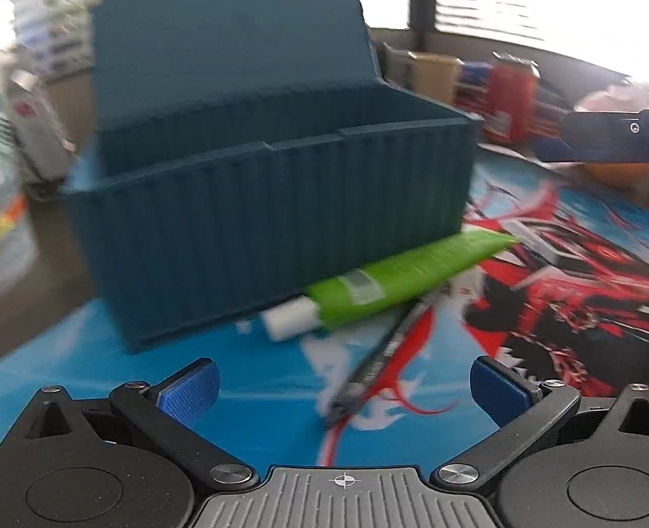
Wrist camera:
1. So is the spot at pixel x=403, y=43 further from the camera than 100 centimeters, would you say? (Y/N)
N
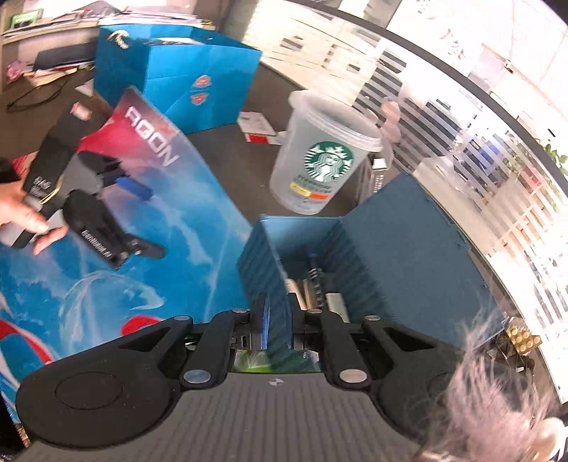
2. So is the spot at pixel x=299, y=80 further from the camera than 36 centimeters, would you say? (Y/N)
Y
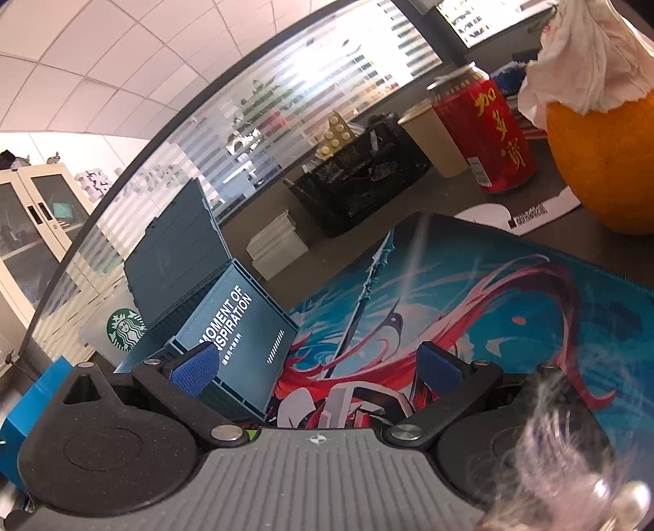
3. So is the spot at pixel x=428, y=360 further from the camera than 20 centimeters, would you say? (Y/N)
N
